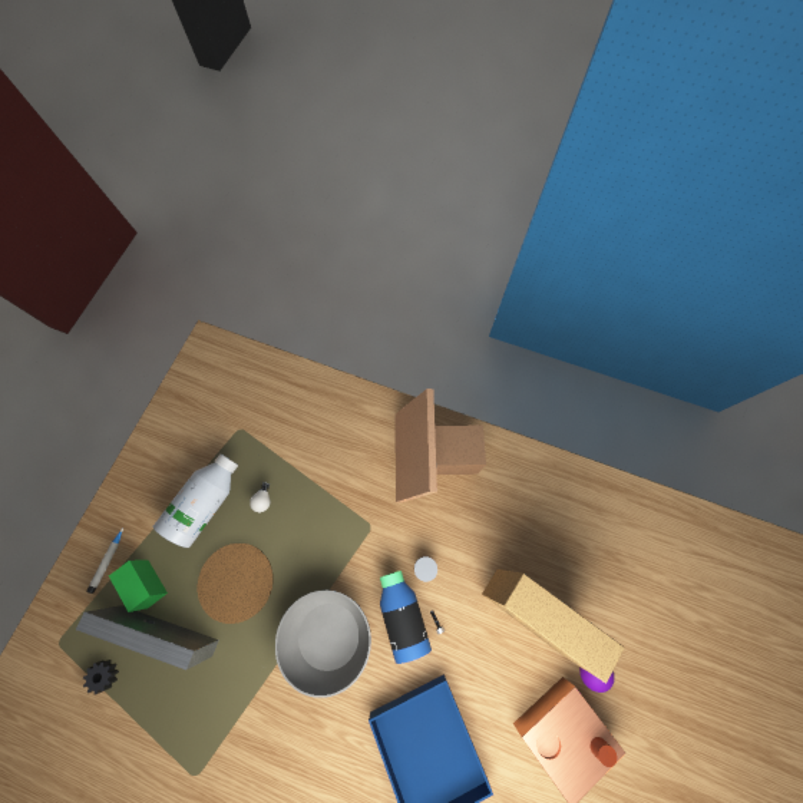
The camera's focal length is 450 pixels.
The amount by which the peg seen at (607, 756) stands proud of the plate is 2.4 cm.
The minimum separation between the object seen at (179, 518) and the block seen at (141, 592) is 4.8 cm.
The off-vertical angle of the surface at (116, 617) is 2°.
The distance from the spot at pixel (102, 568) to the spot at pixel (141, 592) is 9.1 cm.
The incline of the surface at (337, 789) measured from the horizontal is 0°.
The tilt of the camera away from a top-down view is 19°.
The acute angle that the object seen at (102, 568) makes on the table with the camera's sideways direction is 72°.
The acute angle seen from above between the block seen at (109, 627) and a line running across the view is 17°.
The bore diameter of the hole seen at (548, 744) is 2.8 cm.
